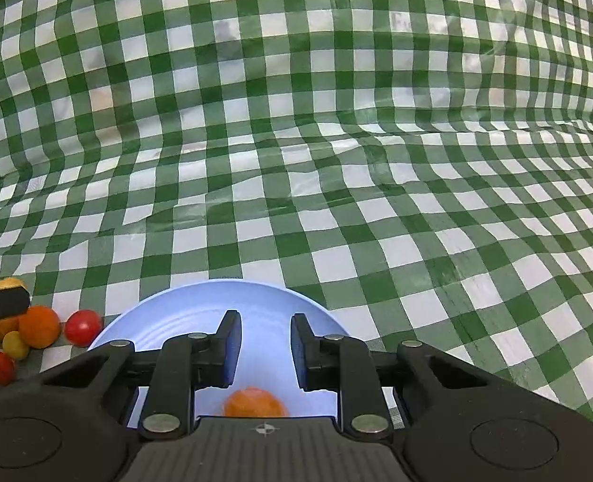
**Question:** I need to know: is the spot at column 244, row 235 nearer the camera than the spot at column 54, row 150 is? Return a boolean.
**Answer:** true

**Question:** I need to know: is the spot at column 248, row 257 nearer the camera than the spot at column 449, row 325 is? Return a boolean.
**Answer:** false

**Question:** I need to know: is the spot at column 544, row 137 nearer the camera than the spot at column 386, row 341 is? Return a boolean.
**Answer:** false

